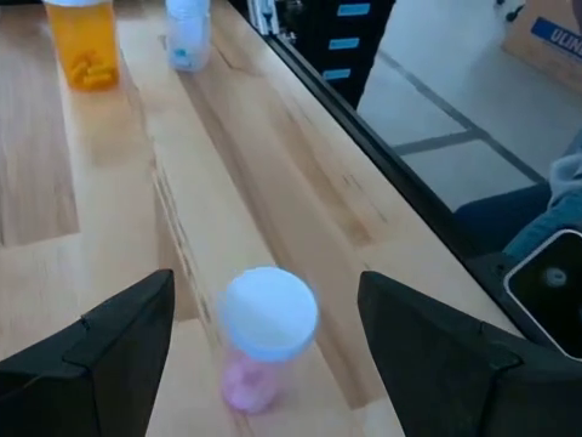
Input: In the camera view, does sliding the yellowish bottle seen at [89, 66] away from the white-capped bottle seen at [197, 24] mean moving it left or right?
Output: Left.
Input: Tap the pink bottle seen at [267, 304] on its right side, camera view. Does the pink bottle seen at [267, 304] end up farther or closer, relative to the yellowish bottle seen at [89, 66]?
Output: Closer.
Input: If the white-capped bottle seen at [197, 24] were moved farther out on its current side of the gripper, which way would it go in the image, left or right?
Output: Left.
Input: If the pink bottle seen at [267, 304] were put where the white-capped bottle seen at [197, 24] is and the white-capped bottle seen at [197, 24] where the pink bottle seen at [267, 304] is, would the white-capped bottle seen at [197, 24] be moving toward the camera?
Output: Yes.
